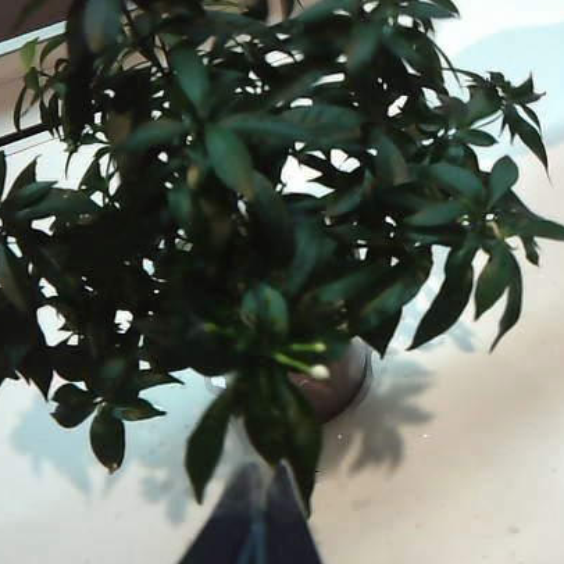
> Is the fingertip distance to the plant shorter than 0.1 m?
Yes.
